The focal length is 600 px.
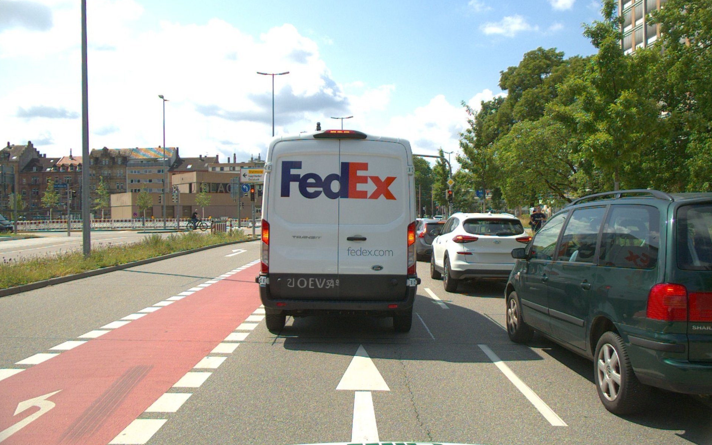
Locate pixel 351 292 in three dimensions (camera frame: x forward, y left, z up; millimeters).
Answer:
(7204, 48, -792)

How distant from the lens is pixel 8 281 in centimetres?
1187

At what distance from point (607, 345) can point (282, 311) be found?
3.75 meters

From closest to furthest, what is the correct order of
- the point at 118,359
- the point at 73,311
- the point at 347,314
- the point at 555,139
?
the point at 118,359
the point at 347,314
the point at 73,311
the point at 555,139

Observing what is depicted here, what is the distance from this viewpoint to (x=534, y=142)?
4010 cm

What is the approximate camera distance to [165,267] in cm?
1766

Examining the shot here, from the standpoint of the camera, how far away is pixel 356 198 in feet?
24.0

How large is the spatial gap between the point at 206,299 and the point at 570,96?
804cm

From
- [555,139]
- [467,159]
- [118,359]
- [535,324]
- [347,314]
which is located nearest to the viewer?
[118,359]

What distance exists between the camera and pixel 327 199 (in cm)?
733

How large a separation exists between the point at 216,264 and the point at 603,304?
1539cm

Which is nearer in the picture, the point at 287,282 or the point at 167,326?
the point at 287,282

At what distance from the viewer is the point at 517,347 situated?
729 centimetres

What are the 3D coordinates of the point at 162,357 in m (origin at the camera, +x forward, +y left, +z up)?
(6.60, 2.11, -1.40)

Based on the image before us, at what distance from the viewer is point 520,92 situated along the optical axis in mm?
69206

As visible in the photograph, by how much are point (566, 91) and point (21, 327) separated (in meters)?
10.3

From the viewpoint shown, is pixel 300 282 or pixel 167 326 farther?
pixel 167 326

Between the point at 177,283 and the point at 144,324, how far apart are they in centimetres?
518

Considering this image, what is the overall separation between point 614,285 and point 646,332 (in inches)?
21.9

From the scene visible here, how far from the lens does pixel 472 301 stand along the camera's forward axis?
11.4 m

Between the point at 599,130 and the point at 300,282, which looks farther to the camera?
the point at 599,130

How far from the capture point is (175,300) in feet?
36.2

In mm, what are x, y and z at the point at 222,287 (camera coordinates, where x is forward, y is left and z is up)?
(13129, 2890, -1338)
